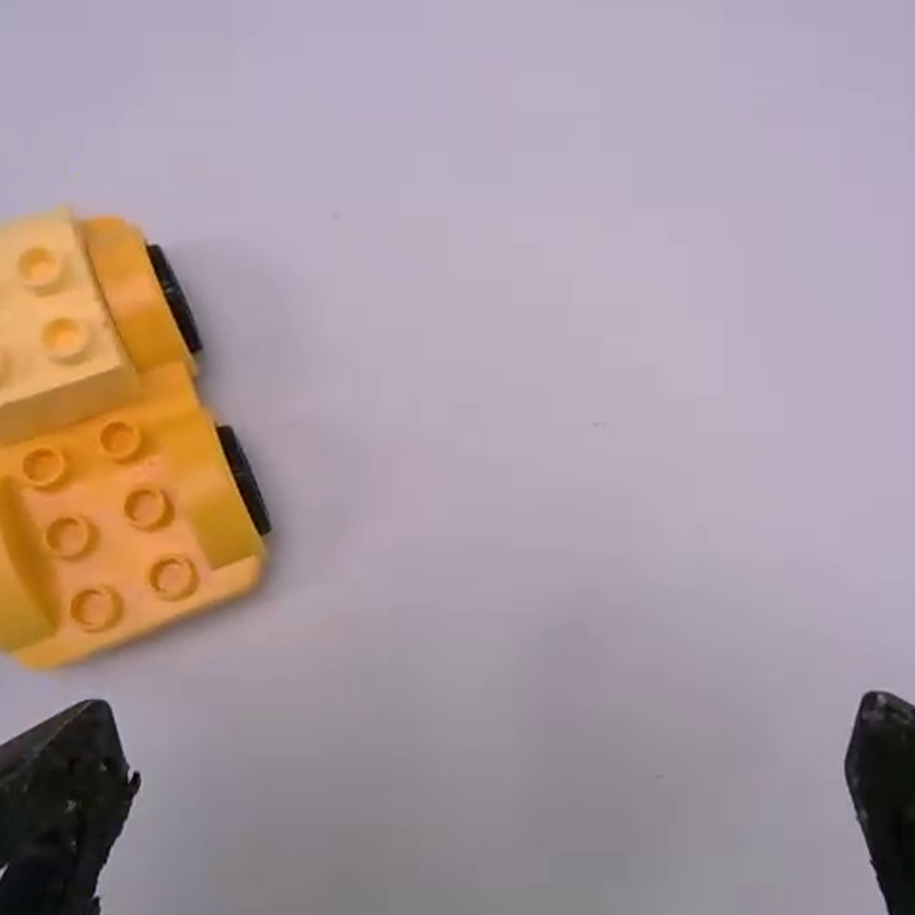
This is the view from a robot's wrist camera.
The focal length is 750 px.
The small yellow studded brick seen at x=29, y=353 lies roughly 4.6 inches from the fingertips.
